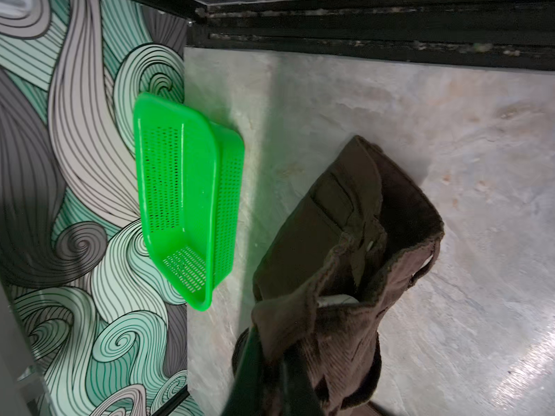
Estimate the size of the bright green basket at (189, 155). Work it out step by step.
Physical size ≈ 37.0 cm
Edges: (188, 107), (194, 308)
Size in the image = √((194 - 188)² + (308 - 107)²) = 201 px
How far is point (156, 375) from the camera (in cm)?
82.6
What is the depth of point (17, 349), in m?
0.33
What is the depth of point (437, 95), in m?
0.24
